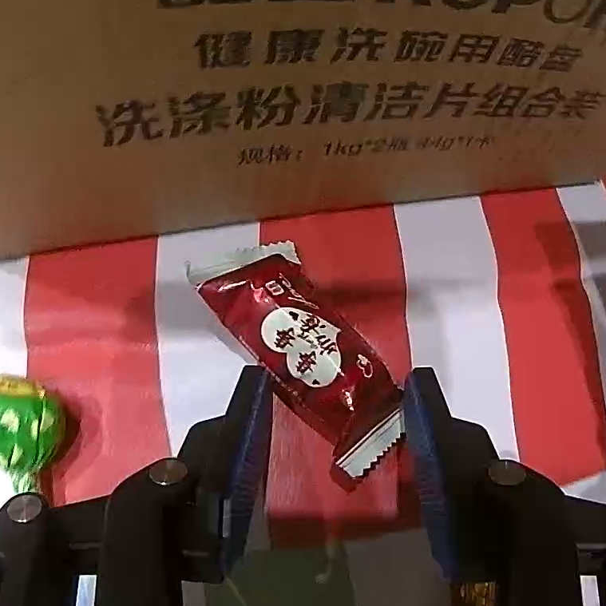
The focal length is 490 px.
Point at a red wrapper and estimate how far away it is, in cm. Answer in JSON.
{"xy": [328, 372], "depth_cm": 11.4}
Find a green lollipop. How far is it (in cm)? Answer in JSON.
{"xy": [17, 419], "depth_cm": 9.2}
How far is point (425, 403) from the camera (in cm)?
10.2
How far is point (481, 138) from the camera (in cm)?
13.4
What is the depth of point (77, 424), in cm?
11.3
